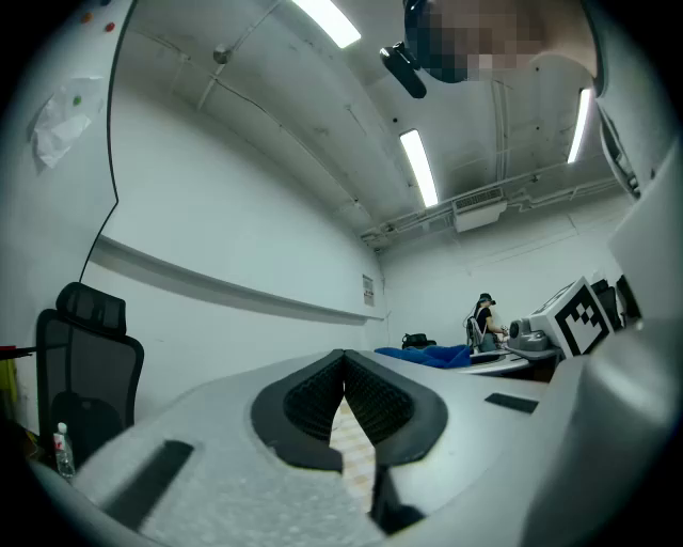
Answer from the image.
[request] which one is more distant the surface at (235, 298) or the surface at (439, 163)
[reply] The surface at (439, 163)
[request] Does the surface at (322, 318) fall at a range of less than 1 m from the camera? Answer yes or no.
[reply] No
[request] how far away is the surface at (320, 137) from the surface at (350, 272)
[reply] Roughly 1.95 m
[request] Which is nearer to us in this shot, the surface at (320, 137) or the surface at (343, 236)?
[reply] The surface at (320, 137)
